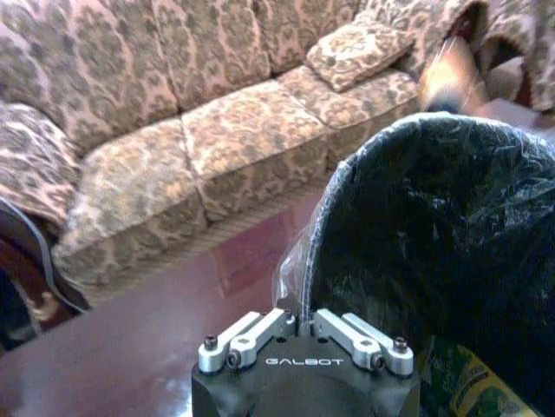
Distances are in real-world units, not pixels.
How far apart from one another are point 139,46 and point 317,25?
3.116 feet

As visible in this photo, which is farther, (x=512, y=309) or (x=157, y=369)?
(x=157, y=369)

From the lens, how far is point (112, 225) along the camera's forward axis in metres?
1.020

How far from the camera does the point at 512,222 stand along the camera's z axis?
25.5 centimetres

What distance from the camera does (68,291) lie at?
107.2cm

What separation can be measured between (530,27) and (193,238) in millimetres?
1514

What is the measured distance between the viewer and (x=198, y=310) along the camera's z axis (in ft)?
2.115

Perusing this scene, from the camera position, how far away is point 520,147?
0.235 metres

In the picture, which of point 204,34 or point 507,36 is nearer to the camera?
point 507,36

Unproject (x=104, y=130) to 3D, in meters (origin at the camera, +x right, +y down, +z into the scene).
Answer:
(-0.879, -0.294, 1.386)

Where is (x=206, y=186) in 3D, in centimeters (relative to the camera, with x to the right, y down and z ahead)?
(-29.2, -7.0, 109.7)

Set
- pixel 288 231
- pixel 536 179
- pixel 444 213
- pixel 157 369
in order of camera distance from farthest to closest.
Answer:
1. pixel 288 231
2. pixel 157 369
3. pixel 444 213
4. pixel 536 179

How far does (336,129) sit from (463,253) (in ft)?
3.207

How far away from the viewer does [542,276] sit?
0.806 feet

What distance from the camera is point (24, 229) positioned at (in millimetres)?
944

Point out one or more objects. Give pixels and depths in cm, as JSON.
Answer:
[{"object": "bin", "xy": [451, 226], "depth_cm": 28.6}]

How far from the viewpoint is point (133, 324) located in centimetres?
65.0

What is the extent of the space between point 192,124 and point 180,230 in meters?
0.459
